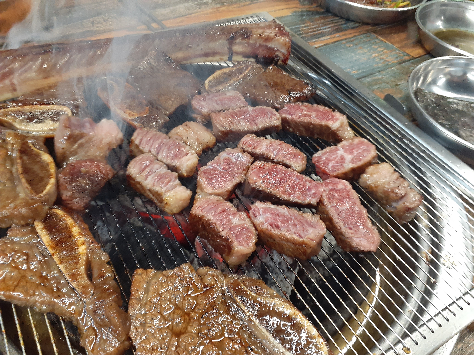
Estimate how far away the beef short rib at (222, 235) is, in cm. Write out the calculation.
Edges: (194, 200), (252, 252)
Real size ≈ 4.5 cm
Size in pixels = √((252 - 194)² + (252 - 200)²) = 78 px
Focal length ≈ 370 px
Distance = focal length × real size / size in pixels = 370 × 4.5 / 78 = 21.3 cm
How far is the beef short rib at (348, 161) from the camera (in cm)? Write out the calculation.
Edges: (316, 172), (375, 149)
Real size ≈ 4.7 cm
Size in pixels = √((375 - 316)² + (172 - 149)²) = 63 px
Distance = focal length × real size / size in pixels = 370 × 4.7 / 63 = 27.6 cm
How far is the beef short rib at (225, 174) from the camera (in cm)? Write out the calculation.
Edges: (243, 150), (202, 196)
Real size ≈ 4.2 cm
Size in pixels = √((243 - 202)² + (196 - 150)²) = 62 px
Distance = focal length × real size / size in pixels = 370 × 4.2 / 62 = 25.1 cm
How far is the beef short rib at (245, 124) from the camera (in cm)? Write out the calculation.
Edges: (213, 129), (280, 116)
Real size ≈ 5.6 cm
Size in pixels = √((280 - 213)² + (129 - 116)²) = 68 px
Distance = focal length × real size / size in pixels = 370 × 5.6 / 68 = 30.5 cm
